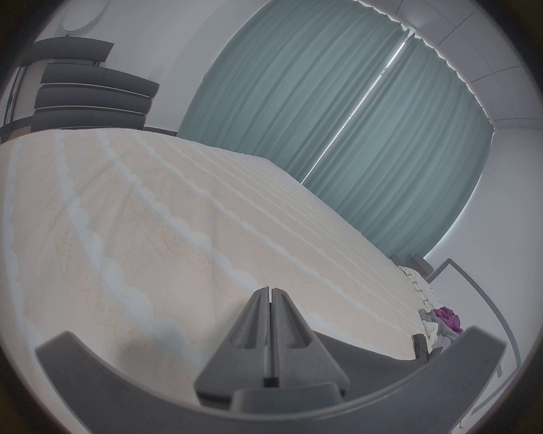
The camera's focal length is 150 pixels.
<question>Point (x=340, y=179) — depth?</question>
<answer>I'd estimate 122.7 cm.</answer>
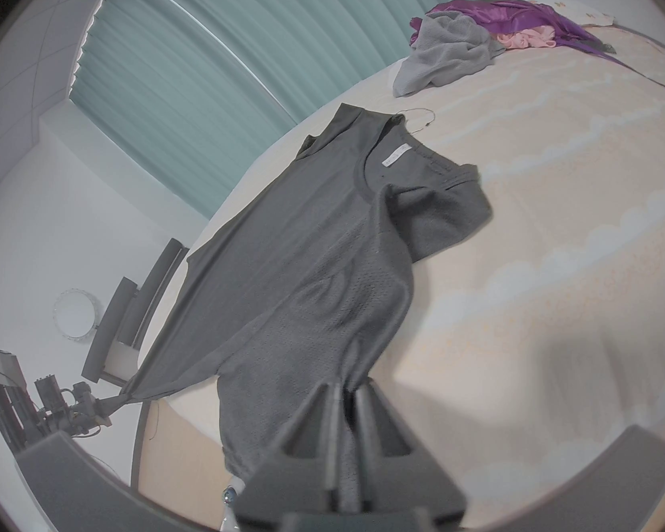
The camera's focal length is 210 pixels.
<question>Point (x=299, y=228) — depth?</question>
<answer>I'd estimate 21.6 cm.</answer>
